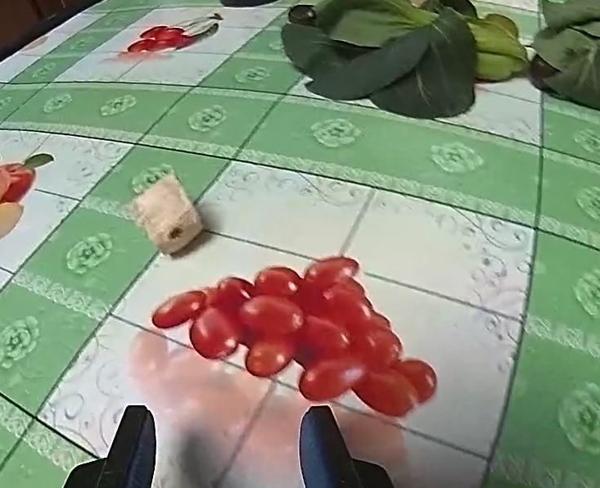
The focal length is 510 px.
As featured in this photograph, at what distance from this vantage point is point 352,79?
25.9cm

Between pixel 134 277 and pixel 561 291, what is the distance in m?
0.159

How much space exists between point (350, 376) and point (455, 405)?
0.109ft

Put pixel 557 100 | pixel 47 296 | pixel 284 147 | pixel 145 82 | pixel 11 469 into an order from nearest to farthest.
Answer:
pixel 11 469 → pixel 47 296 → pixel 284 147 → pixel 557 100 → pixel 145 82

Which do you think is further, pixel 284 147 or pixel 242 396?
pixel 284 147

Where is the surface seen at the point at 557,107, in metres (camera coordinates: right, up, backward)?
(0.145, 0.077, -0.249)

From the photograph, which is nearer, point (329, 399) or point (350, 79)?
point (329, 399)

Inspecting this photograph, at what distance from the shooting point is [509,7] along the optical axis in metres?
0.357

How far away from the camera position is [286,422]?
14.0 cm

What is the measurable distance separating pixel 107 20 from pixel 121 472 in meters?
0.455

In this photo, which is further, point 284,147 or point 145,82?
point 145,82

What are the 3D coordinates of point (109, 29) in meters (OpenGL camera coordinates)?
(-0.163, 0.199, -0.404)

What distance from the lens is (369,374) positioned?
14.9 cm

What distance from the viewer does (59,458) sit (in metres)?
0.134

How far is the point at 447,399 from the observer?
0.460ft

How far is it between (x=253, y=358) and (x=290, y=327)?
16mm

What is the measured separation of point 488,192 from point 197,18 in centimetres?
29.6

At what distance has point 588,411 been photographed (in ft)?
0.434

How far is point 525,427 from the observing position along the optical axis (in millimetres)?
132

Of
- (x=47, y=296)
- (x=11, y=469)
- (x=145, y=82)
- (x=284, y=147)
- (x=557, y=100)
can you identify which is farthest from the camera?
(x=145, y=82)

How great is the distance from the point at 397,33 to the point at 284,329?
0.183 m

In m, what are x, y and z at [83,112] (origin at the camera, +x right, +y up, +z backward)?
(-0.132, 0.085, -0.288)

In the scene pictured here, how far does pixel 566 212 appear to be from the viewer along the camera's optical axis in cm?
19.2
